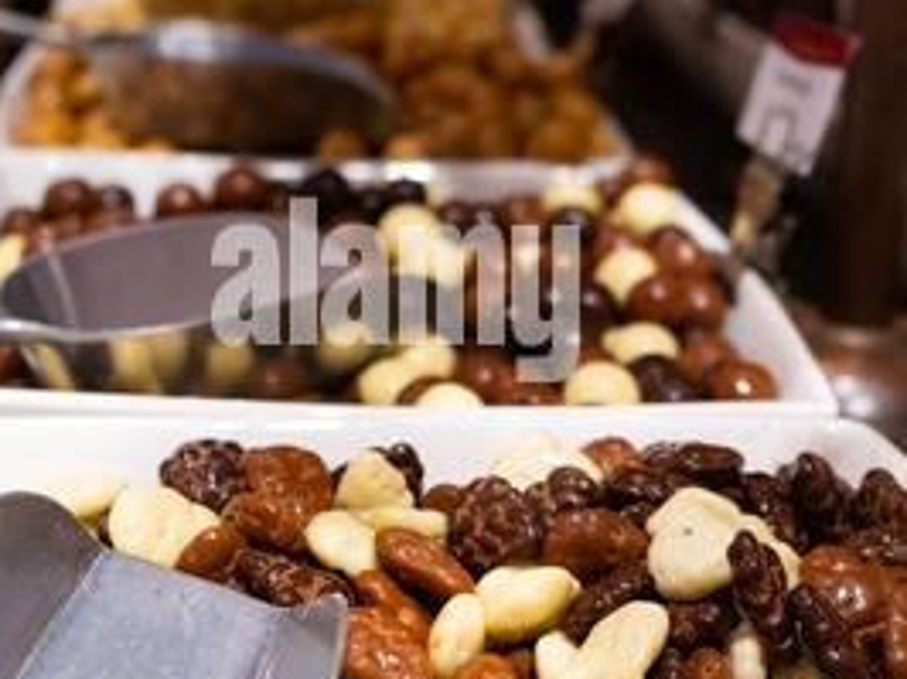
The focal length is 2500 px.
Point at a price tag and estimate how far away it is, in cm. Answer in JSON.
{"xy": [796, 93], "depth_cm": 104.9}
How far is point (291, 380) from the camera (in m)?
1.013
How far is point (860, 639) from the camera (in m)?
0.786
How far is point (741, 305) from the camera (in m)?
1.074
